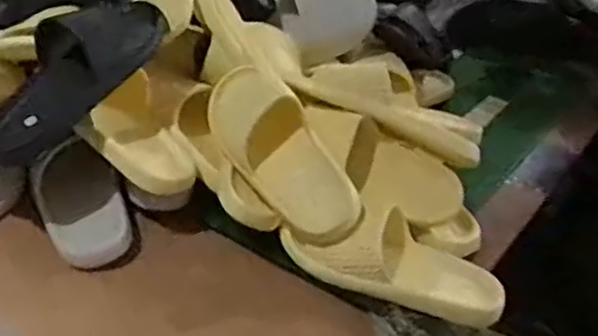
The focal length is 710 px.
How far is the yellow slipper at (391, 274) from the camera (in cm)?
79.8
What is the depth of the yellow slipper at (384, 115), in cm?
89.2
